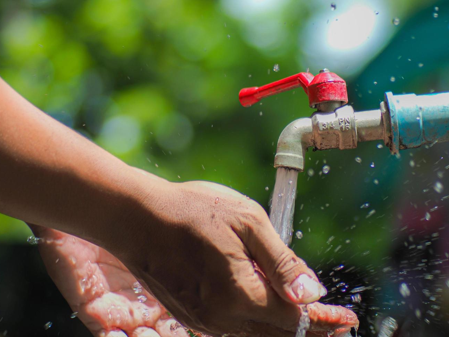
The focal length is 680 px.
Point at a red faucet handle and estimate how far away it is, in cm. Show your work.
Position in the image: (307, 82)
Edge pixels: (238, 94), (345, 85)
Size in the image = √((345 − 238)² + (94 − 85)²) = 107 px
Real size ≈ 9.0 cm
Depth = focal length × real size ÷ size in the image = 680 × 9.0 ÷ 107 = 57.2 cm
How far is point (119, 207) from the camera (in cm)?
52.9
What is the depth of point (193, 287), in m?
0.535
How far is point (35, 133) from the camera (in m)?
0.502
